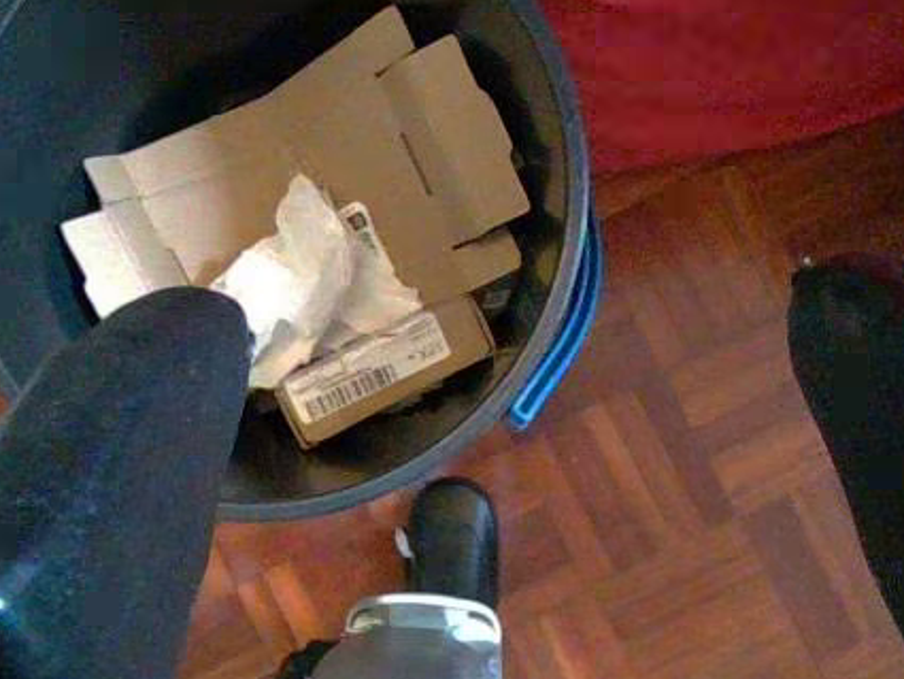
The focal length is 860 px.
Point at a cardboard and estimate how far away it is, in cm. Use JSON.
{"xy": [443, 339], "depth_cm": 48.3}
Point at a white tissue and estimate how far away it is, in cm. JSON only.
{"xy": [315, 286], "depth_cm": 48.2}
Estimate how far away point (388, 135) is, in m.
0.470
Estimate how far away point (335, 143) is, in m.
0.486
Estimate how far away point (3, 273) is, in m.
0.410
